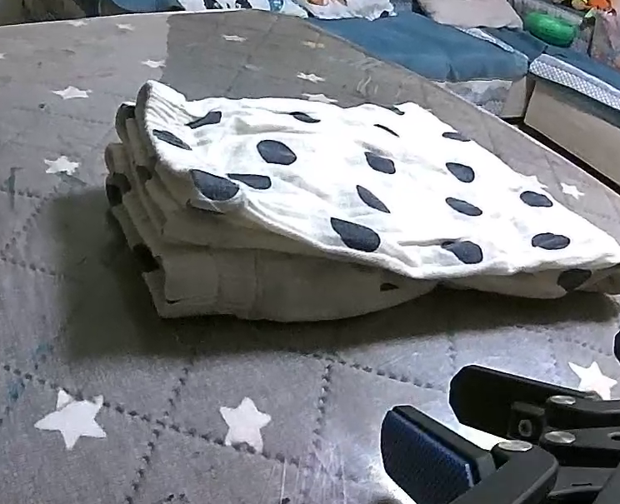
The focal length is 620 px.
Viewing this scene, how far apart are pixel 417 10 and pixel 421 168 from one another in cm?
267.6

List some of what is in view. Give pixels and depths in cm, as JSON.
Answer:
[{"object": "round table", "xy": [30, 74], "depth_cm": 44.3}, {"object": "blue sofa", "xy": [430, 41], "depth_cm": 224.9}, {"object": "folded garment", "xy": [355, 207], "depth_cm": 27.3}]

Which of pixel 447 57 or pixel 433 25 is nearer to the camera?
pixel 447 57

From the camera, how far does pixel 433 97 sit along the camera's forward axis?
55.7cm

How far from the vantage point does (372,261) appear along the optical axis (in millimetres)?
245

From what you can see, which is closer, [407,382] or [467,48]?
[407,382]

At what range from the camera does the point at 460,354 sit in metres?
0.262

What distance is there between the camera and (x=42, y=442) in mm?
181

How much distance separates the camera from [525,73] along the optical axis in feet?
8.103

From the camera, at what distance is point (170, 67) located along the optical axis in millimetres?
502

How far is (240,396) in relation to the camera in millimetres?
217

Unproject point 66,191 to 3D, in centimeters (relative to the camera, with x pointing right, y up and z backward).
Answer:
(-12.8, 3.3, -30.9)

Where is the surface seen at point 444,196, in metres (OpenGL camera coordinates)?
(0.073, 0.029, -0.326)

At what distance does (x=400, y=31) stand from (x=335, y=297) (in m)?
2.213

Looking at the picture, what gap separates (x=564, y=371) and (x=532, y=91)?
253.5 centimetres

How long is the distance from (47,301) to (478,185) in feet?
0.811

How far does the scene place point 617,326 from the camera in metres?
0.306
